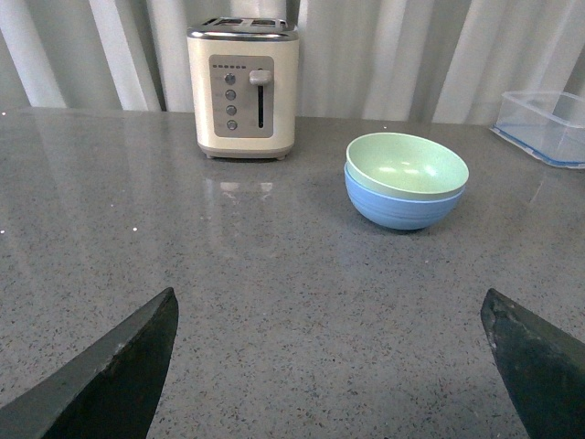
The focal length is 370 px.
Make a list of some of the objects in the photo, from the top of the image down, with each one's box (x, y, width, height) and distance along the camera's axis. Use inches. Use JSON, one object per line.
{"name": "white curtain", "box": [0, 0, 585, 124], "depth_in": 28.6}
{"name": "cream toaster", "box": [187, 17, 112, 142], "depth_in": 18.9}
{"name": "clear plastic container", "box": [494, 91, 91, 77], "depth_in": 24.0}
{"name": "green bowl", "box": [346, 133, 123, 67], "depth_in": 18.4}
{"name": "blue bowl", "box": [345, 165, 119, 65], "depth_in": 15.0}

